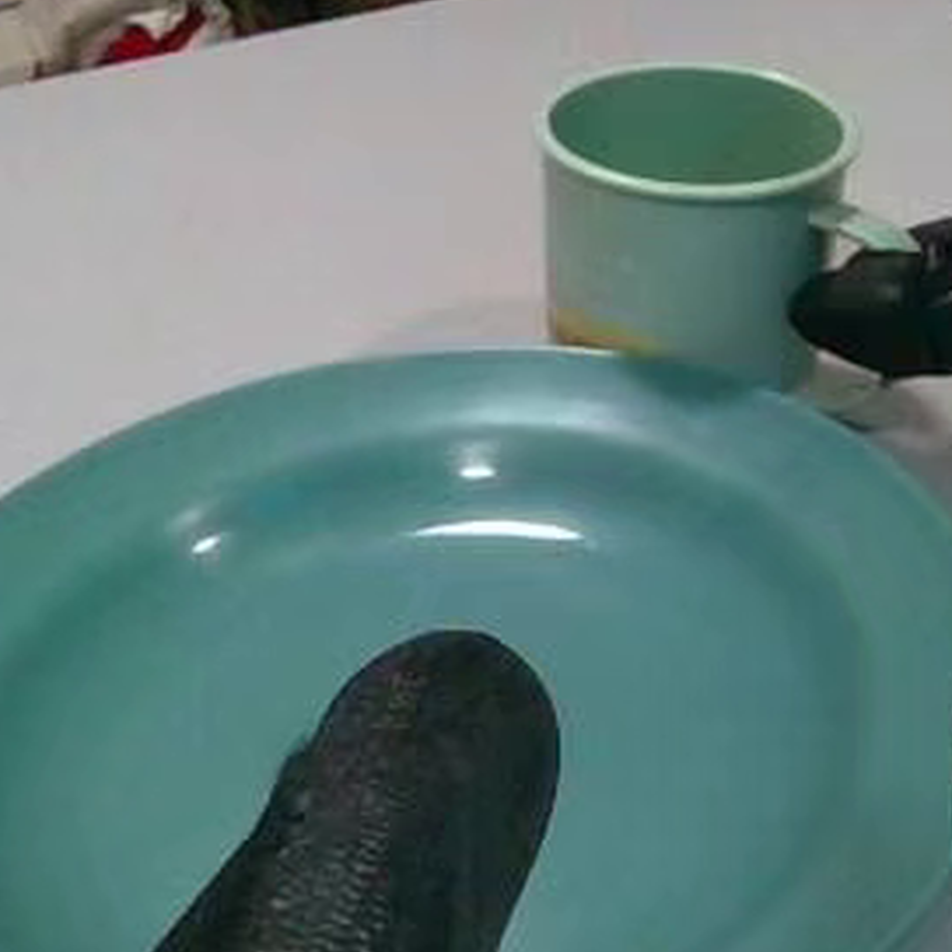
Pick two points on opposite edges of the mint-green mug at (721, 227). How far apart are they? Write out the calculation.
Real size ≈ 8.6 cm
Opposite edges: (547, 227), (894, 227)
Size in pixels = 894 − 547 = 347 px
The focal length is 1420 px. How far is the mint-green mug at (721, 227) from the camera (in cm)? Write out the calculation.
Depth = focal length × real size / size in pixels = 1420 × 8.6 / 347 = 35.2 cm
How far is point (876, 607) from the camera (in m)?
0.295
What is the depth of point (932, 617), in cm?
28.5
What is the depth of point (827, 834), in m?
0.252
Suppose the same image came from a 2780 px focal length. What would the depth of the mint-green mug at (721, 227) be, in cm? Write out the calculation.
Depth = focal length × real size / size in pixels = 2780 × 8.6 / 347 = 68.9 cm
